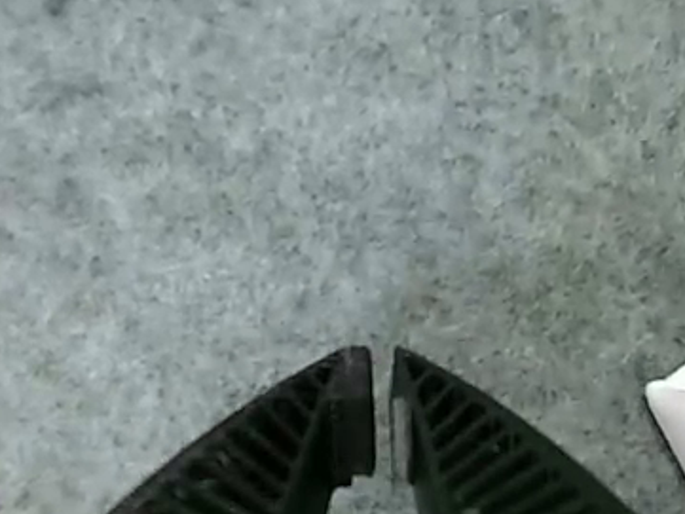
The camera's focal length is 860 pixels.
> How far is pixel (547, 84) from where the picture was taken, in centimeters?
13.9 cm
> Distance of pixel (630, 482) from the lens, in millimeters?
143 mm
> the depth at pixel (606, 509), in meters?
0.093 m
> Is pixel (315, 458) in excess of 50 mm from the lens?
yes
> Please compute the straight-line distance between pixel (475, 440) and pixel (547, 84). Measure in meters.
0.062 m
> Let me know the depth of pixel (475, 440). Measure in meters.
0.109 m
